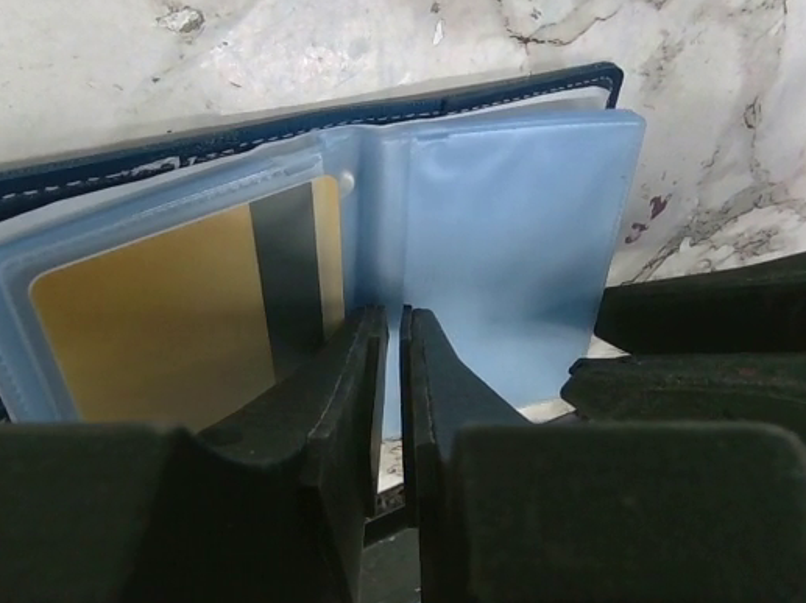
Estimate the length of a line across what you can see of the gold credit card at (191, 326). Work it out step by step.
True span ≈ 5.5 cm
Edge pixels: (60, 371), (342, 275)
Apparent span = √((342 − 60)² + (371 − 275)²) = 298 px
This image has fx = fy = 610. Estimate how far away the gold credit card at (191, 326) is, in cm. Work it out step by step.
Depth = focal length × true span ÷ apparent span = 610 × 5.5 ÷ 298 = 11.3 cm
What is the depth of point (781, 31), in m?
0.191
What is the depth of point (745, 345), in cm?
16.0
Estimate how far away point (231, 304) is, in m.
0.119
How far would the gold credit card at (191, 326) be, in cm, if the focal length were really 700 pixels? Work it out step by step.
Depth = focal length × true span ÷ apparent span = 700 × 5.5 ÷ 298 = 12.9 cm
